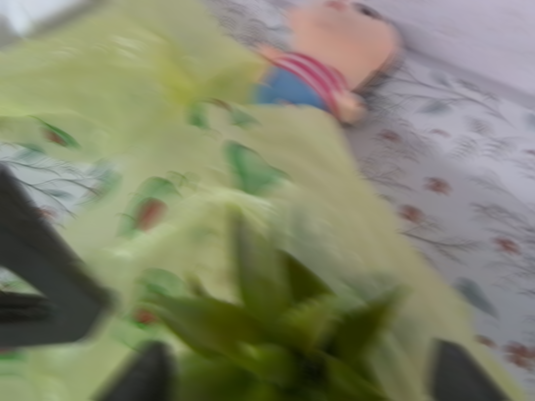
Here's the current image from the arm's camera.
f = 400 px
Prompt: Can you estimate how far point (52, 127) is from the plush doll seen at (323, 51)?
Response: 0.284 m

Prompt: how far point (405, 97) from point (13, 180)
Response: 0.393 m

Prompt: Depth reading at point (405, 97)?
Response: 0.434 m

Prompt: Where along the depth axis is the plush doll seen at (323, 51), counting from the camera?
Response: 0.380 m

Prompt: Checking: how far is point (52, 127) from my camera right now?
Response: 0.420 m

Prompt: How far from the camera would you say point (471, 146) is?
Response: 0.387 m

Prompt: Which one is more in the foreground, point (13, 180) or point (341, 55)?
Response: Point (13, 180)

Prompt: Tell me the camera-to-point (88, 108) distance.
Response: 0.395 m

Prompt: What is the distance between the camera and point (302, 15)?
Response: 0.402 m

